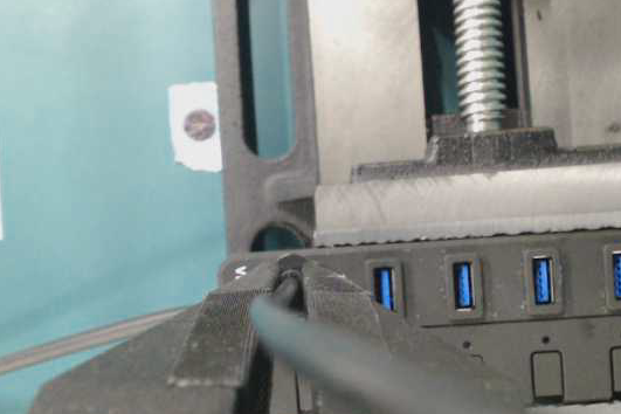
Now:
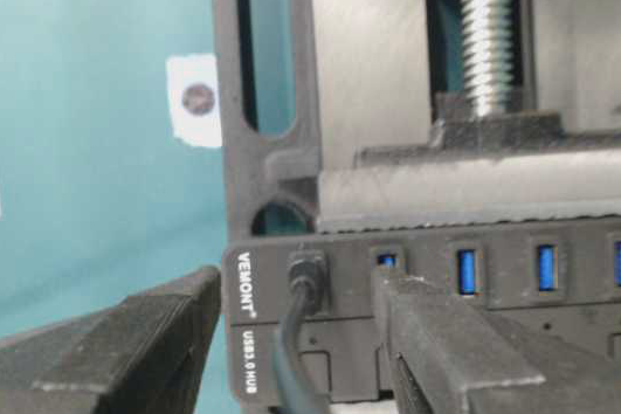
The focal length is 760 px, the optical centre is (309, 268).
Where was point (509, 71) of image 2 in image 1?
[502, 90]
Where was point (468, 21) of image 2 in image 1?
[460, 42]
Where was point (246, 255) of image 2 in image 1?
[242, 269]
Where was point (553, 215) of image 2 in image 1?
[549, 228]
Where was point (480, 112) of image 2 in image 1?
[474, 129]
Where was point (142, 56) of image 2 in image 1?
[144, 84]
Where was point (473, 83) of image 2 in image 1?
[466, 101]
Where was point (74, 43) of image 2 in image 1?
[78, 72]
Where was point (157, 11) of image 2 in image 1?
[160, 40]
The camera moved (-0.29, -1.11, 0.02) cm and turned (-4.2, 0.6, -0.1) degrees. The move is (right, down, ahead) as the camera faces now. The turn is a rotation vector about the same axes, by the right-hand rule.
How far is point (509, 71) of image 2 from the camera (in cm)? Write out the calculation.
In image 1: (502, 90)
Lens distortion: small
Without the rotation = (502, 90) rotated by (4.2, -0.6, 0.1) degrees = (498, 31)
Parallax in y = 31 - 71 = -40 px
Pixels from centre = 31 - 268 = -237 px
Depth = (focal length × move down - pixels from centre × move ahead) / parallax = (760 × (-1.11) - (-237) × 0.02) / (-40) = (-843.6 - (-4.74)) / (-40) = -838.86 / (-40) = 21.0 cm
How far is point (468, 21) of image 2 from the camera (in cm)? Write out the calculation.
In image 1: (460, 42)
Lens distortion: small
Without the rotation = (460, 42) rotated by (4.2, -0.6, 0.1) degrees = (456, -19)
Parallax in y = -19 - 21 = -40 px
Pixels from centre = -19 - 268 = -287 px
Depth = (focal length × move down - pixels from centre × move ahead) / parallax = (760 × (-1.11) - (-287) × 0.02) / (-40) = (-843.6 - (-5.74)) / (-40) = -837.86 / (-40) = 20.9 cm
